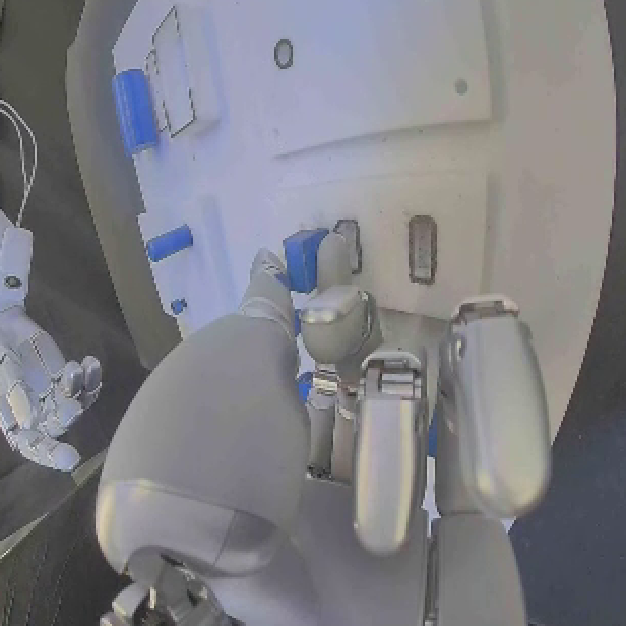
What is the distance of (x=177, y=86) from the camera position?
150mm

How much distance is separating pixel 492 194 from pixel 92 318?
1327mm

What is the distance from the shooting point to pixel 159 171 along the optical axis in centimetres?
23.4

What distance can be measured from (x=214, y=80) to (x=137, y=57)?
0.141m

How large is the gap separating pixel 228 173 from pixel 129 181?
24.1cm

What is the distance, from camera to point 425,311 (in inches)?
4.86

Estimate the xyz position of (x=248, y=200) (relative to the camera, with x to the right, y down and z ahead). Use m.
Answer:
(-0.042, -0.061, 0.175)

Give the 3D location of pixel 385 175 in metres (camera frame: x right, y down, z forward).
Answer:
(0.033, -0.049, 0.115)

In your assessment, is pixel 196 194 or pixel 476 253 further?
pixel 196 194

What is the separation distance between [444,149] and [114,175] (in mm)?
443

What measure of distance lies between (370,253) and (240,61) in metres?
0.117

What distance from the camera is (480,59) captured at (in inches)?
2.84

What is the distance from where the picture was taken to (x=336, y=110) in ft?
0.365

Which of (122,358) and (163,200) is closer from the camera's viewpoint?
(163,200)

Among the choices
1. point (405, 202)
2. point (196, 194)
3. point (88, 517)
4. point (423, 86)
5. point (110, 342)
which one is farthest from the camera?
point (110, 342)

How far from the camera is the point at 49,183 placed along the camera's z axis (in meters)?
0.669

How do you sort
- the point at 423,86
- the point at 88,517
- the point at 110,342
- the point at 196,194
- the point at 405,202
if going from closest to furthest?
the point at 423,86, the point at 405,202, the point at 196,194, the point at 88,517, the point at 110,342

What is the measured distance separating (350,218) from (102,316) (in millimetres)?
1264

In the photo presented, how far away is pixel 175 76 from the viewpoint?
14.9cm

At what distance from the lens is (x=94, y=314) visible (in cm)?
94.8

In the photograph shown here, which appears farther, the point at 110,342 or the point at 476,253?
the point at 110,342

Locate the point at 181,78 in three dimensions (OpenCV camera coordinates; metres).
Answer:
(-0.084, -0.127, 0.145)

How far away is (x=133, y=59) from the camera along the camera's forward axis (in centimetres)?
19.9
